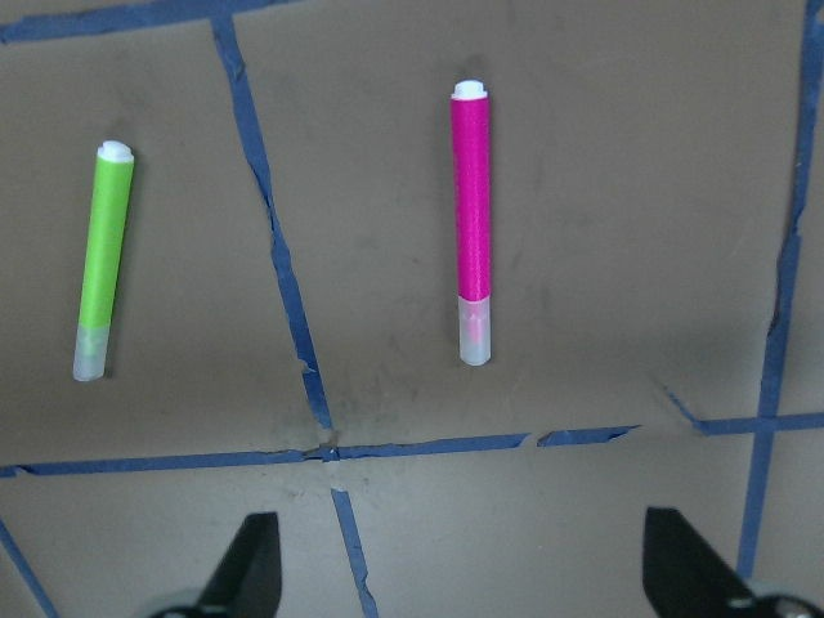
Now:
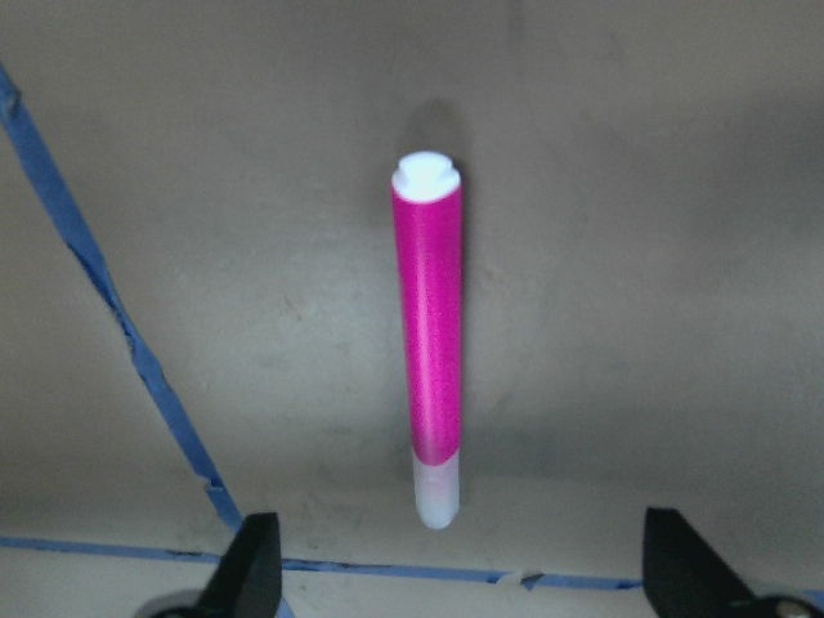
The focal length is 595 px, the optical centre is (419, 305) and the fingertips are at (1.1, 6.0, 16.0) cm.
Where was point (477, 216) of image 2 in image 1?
[495, 122]
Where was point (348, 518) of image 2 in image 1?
[408, 389]
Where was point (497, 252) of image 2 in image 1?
[509, 150]
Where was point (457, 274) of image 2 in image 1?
[487, 154]
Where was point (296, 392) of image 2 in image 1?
[379, 267]
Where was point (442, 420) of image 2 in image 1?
[479, 263]
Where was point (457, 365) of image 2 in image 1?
[488, 223]
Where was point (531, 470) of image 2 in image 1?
[537, 319]
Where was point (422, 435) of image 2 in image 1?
[467, 277]
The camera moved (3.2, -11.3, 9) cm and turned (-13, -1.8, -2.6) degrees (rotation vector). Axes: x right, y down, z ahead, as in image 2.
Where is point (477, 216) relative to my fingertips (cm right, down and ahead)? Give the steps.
In image 1: (495, 122)
Lens distortion: small
Without the rotation = (495, 122) rotated by (13, 1.8, 2.6) degrees = (536, -37)
Parallax in y = -37 - 216 = -253 px
Pixels from centre = -37 - 305 = -342 px
Depth = (focal length · move down - pixels from centre · move ahead) / parallax = (595 · (-11.3) - (-342) · 9) / (-253) = (-6723.5 - (-3078)) / (-253) = -3645.5 / (-253) = 14.4 cm
Right of the camera = (x - centre x) · depth / focal length = (477 - 419) · 14.4 / 595 = 1.4 cm
Down from the camera = (y - centre y) · depth / focal length = (216 - 305) · 14.4 / 595 = -2.2 cm
From the fingertips = (right, down, depth) - fingertips = (1.4, -2.2, 14.4) - (1.1, 6.0, 16.0) = (0.3, -8.2, -1.6) cm
If I closed now, would that point be between the fingertips? no
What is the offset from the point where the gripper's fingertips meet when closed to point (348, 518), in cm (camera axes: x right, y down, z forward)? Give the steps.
In image 1: (408, 389)
Lens distortion: small
Without the rotation = (408, 389) rotated by (13, 1.8, 2.6) degrees = (426, 253)
Parallax in y = 253 - 518 = -265 px
Pixels from centre = 253 - 305 = -52 px
Depth = (focal length · move down - pixels from centre · move ahead) / parallax = (595 · (-11.3) - (-52) · 9) / (-265) = (-6723.5 - (-468)) / (-265) = -6255.5 / (-265) = 23.6 cm
Right of the camera = (x - centre x) · depth / focal length = (348 - 419) · 23.6 / 595 = -2.8 cm
Down from the camera = (y - centre y) · depth / focal length = (518 - 305) · 23.6 / 595 = 8.4 cm
From the fingertips = (right, down, depth) - fingertips = (-2.8, 8.4, 23.6) - (1.1, 6.0, 16.0) = (-3.9, 2.4, 7.6) cm
If I closed now, would that point be between the fingertips? no
